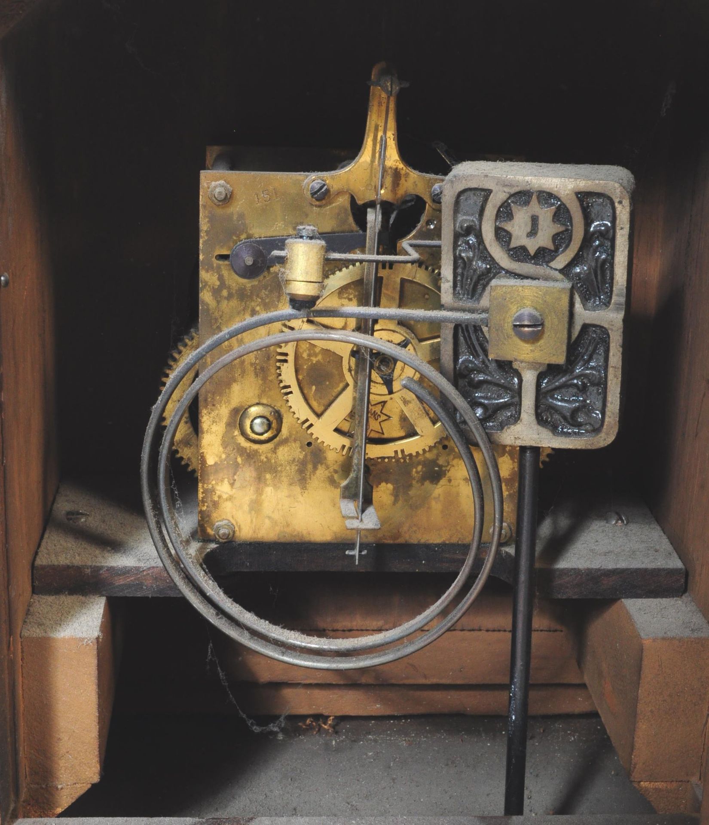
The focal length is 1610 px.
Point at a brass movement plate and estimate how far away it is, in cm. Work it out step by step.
Position in the image: (320, 374)
Endpoints: (346, 542), (376, 70)
Span in the image = √((376 - 346)² + (542 - 70)²) = 473 px
Actual span ≈ 14.8 cm
Distance = focal length · actual span / span in the image = 1610 · 14.8 / 473 = 50.4 cm
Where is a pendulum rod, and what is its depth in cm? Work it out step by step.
Position in the image: (363, 366)
Endpoints: (356, 561), (389, 96)
Span in the image = √((389 - 356)² + (561 - 96)²) = 466 px
Actual span ≈ 14.2 cm
Distance = focal length · actual span / span in the image = 1610 · 14.2 / 466 = 49.1 cm
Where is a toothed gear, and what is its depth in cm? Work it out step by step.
Position in the image: (336, 364)
Endpoints: (341, 451), (397, 263)
Span in the image = √((397 - 341)² + (451 - 263)²) = 196 px
Actual span ≈ 6.1 cm
Distance = focal length · actual span / span in the image = 1610 · 6.1 / 196 = 50.1 cm
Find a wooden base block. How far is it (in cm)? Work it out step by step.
Position in the image: (64, 698)
Endpoints: (56, 814), (72, 596)
Span in the image = √((72 - 56)² + (814 - 596)²) = 219 px
Actual span ≈ 6.7 cm
Distance = focal length · actual span / span in the image = 1610 · 6.7 / 219 = 49.3 cm
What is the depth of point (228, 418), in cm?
50.7
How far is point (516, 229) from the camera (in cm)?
45.4
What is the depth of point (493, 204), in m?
0.454
